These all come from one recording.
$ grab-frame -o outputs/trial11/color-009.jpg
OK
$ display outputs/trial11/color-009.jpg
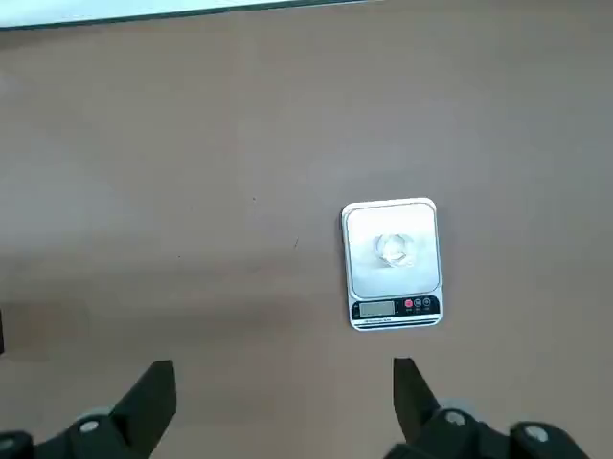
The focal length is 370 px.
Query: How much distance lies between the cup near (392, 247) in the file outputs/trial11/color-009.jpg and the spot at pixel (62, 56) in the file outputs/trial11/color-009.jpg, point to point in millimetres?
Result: About 612 millimeters.
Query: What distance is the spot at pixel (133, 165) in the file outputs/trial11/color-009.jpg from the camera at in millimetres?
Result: About 601 millimeters.
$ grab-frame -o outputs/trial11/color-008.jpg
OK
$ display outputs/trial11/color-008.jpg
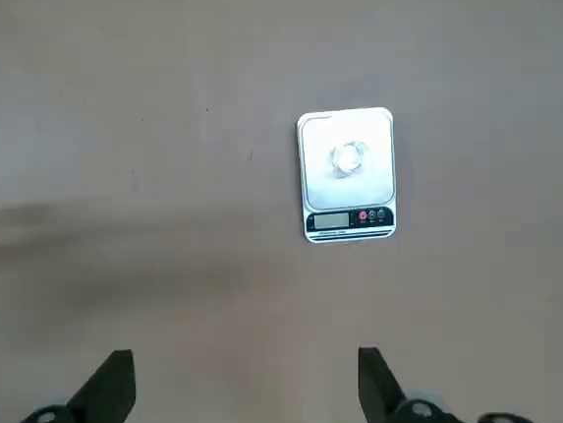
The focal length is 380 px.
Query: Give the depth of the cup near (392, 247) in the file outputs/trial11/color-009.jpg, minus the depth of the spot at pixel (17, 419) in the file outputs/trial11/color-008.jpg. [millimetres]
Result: -96 millimeters.
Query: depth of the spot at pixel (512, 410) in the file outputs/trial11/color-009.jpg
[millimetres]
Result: About 605 millimeters.
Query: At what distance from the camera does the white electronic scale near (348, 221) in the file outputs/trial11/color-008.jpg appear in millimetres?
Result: About 611 millimeters.
